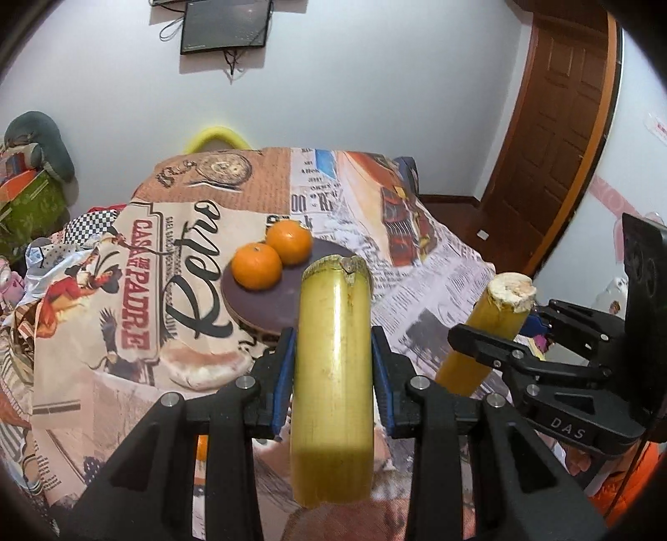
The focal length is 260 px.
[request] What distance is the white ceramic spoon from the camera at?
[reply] This photo doesn't show any white ceramic spoon.
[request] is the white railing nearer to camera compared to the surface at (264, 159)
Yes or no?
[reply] I don't see the white railing anywhere in the frame.
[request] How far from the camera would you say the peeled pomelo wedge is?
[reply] No peeled pomelo wedge in view, so I can't say.
